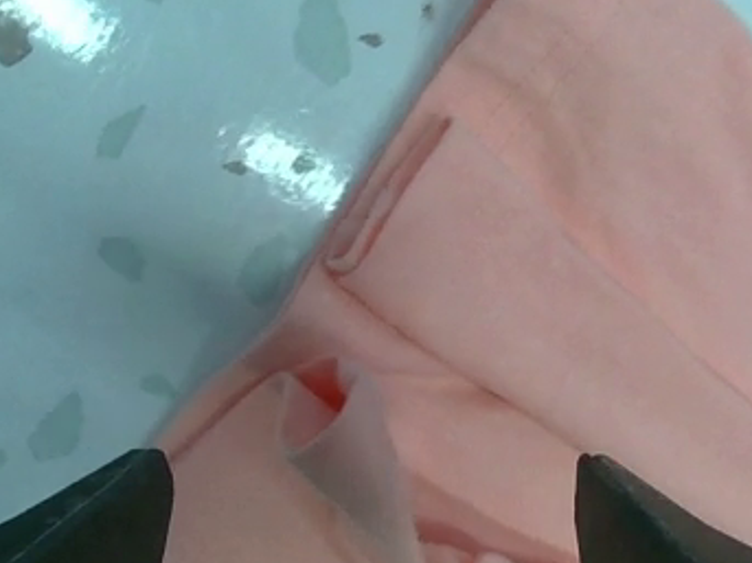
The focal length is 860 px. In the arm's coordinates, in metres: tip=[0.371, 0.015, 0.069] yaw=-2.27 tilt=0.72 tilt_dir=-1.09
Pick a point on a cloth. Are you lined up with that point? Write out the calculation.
Cloth: pixel (614, 246)
Spot straight below the gripper: (312, 402)
Error right in the picture: about 0.082 m
Error up in the picture: about 0.033 m
Picture right, in the arm's axes = (cos(yaw), sin(yaw)) = (cos(-2.27), sin(-2.27)) = (-0.644, -0.765)
Picture up, in the arm's axes = (-sin(yaw), cos(yaw)) = (0.765, -0.644)
Move = error right * picture right + error up * picture up = 0.082 * (-0.644, -0.765) + 0.033 * (0.765, -0.644) = (-0.028, -0.084) m
New position = tip + move = (0.371, 0.015) + (-0.028, -0.084) = (0.343, -0.069) m
Length of the move = sqrt((-0.028)^2 + (-0.084)^2) = 0.089 m
Lined up (within 0.02 m)? 0.089 >= 0.02, so no
